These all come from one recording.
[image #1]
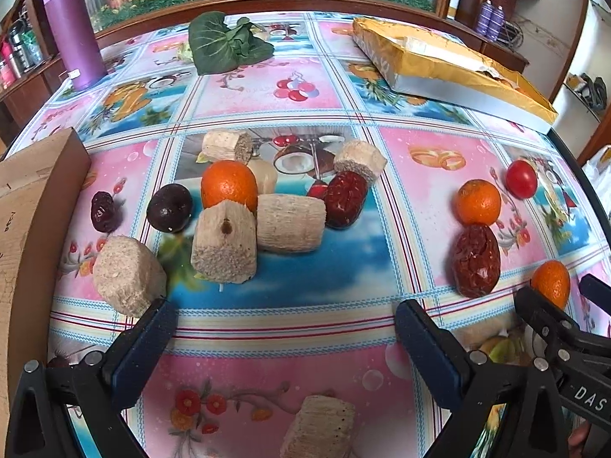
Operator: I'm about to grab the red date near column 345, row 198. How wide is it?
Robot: 2.0 centimetres
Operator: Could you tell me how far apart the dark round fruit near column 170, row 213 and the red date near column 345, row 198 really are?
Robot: 8.9 centimetres
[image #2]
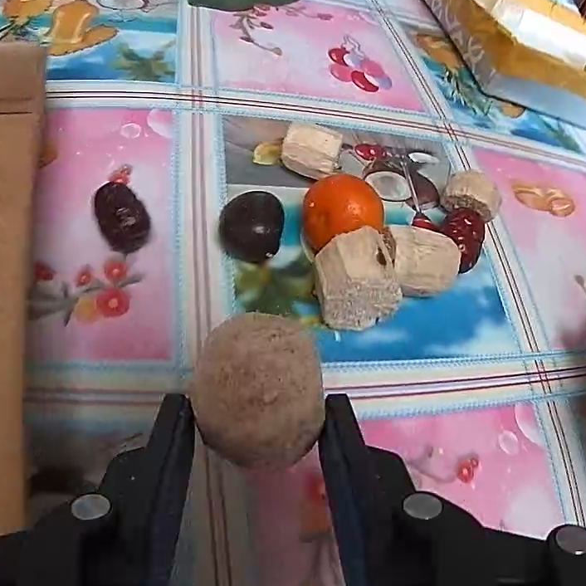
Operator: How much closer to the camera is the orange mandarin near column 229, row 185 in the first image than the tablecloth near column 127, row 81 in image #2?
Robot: 12.5 centimetres
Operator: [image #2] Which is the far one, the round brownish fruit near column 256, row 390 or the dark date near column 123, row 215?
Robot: the dark date
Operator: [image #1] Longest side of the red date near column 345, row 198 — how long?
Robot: 3.1 centimetres
